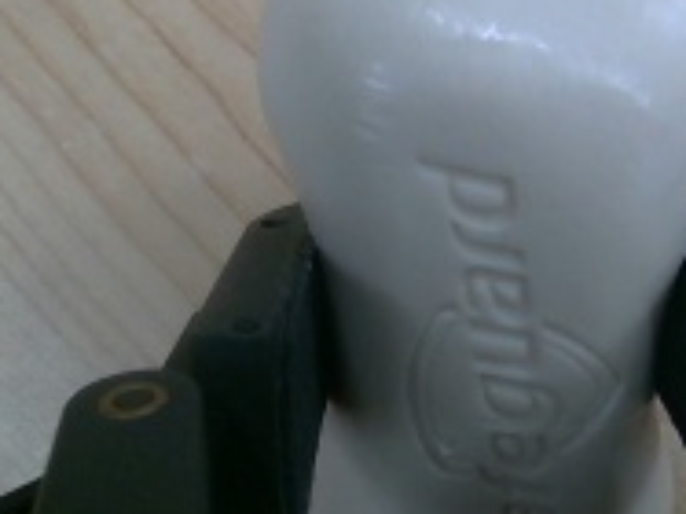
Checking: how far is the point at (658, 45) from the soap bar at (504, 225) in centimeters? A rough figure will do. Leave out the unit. 2
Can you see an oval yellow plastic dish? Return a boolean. false
